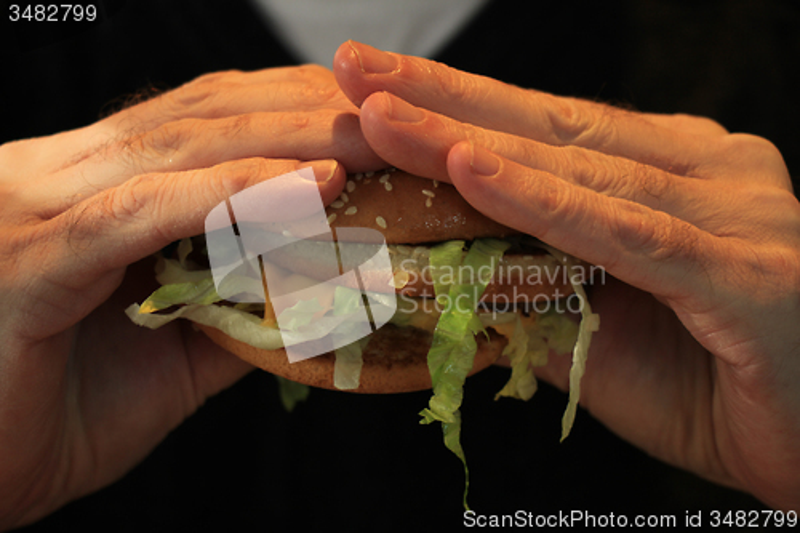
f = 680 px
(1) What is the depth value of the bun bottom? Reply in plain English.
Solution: About 19.0 cm from the camera.
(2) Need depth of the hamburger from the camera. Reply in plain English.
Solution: Its depth is about 17.8 cm.
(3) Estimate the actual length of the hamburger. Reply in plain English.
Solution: Estimated 12.3 cm.
